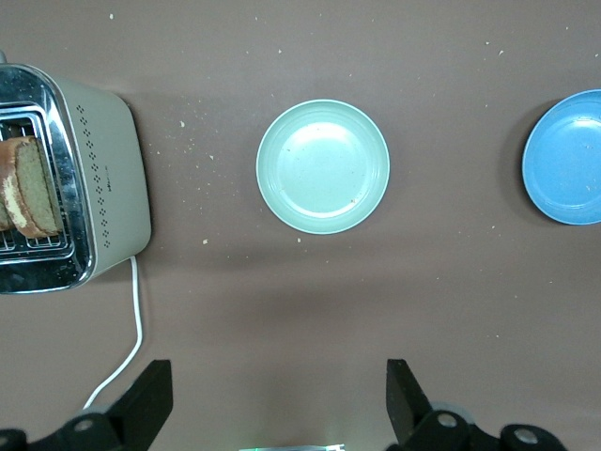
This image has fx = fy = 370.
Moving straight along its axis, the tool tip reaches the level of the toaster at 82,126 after 25.7 centimetres.
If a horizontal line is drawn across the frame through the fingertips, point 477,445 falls below it.
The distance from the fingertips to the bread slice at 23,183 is 34.4 centimetres.
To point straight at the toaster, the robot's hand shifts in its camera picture up.
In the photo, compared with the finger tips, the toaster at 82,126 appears higher.
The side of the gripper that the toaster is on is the left.
